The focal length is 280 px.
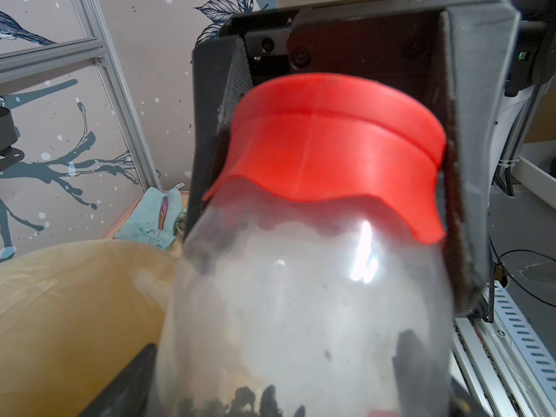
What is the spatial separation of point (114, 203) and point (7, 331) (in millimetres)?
565

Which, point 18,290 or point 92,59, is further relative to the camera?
point 92,59

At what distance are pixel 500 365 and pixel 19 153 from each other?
29.44 inches

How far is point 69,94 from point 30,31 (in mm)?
121

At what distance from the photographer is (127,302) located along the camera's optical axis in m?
0.274

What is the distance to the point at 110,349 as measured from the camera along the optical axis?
298 millimetres

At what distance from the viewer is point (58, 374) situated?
28.0cm

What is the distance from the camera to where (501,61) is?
0.248 ft

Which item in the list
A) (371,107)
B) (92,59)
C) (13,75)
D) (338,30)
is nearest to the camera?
(371,107)

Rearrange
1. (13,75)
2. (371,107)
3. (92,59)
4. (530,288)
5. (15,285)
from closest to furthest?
(371,107)
(15,285)
(13,75)
(530,288)
(92,59)

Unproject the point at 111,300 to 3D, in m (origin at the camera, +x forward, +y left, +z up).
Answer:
(0.274, 0.163, -0.084)

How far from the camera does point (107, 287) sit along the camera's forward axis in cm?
26.7

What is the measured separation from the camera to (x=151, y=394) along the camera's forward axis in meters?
0.067

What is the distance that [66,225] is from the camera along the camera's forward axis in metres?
0.614

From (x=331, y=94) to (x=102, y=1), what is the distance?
0.822 m

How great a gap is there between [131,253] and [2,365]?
0.457ft

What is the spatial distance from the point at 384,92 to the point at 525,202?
2.890ft

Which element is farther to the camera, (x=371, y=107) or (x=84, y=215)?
(x=84, y=215)

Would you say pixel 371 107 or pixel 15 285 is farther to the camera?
pixel 15 285

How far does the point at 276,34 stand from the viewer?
0.360ft

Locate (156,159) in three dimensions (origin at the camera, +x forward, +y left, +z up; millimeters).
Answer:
(851, 376, 143)

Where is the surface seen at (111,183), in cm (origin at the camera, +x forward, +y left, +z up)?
(74.2, 44.8, 6.4)

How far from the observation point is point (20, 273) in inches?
9.47
